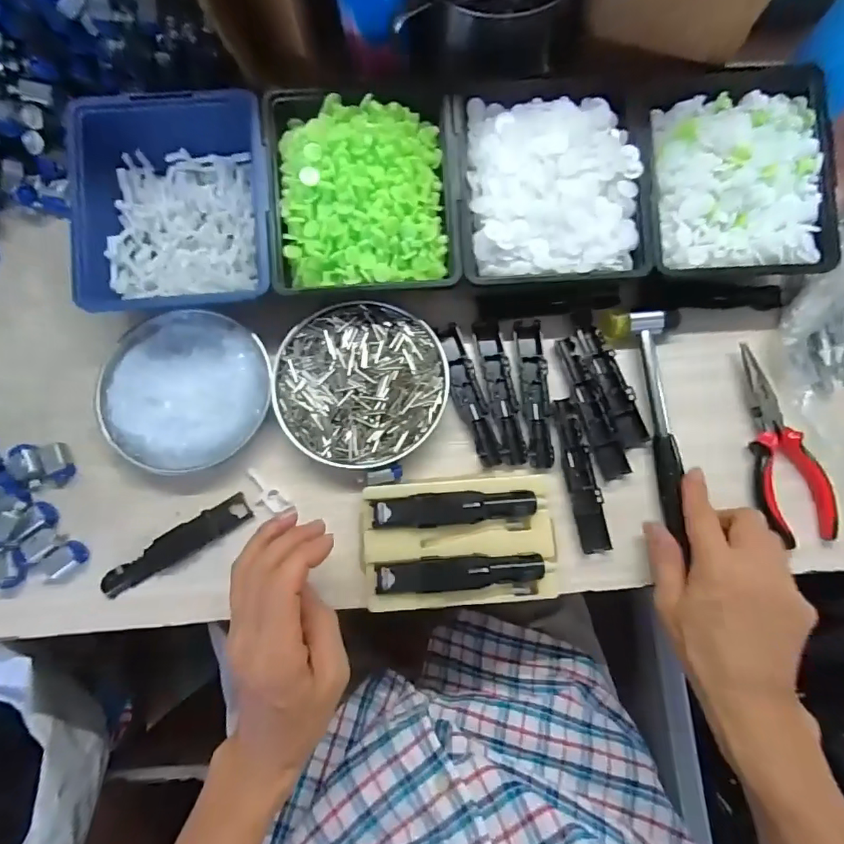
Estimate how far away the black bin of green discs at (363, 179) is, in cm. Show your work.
Edge pixels: (368, 92), (368, 288)
Physical size across the view ~ 15.3 cm
Size in pixels = 288 - 92 = 196 px
Focal length ~ 510 px
Depth = focal length * physical size / size in pixels = 510 * 15.3 / 196 = 39.8 cm
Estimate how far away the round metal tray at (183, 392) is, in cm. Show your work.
Edge pixels: (96, 392), (270, 392)
Physical size across the view ~ 13.7 cm
Size in pixels = 270 - 96 = 174 px
Depth = focal length * physical size / size in pixels = 510 * 13.7 / 174 = 40.2 cm
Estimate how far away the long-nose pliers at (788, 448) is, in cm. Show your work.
Edge pixels: (742, 370), (839, 529)
Physical size across the view ~ 14.7 cm
Size in pixels = sqrt((839 - 742)**2 + (529 - 370)**2) = 186 px
Depth = focal length * physical size / size in pixels = 510 * 14.7 / 186 = 40.3 cm
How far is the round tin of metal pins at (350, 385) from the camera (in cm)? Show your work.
Edge pixels: (271, 389), (449, 389)
Physical size across the view ~ 14.1 cm
Size in pixels = 449 - 271 = 178 px
Depth = focal length * physical size / size in pixels = 510 * 14.1 / 178 = 40.4 cm
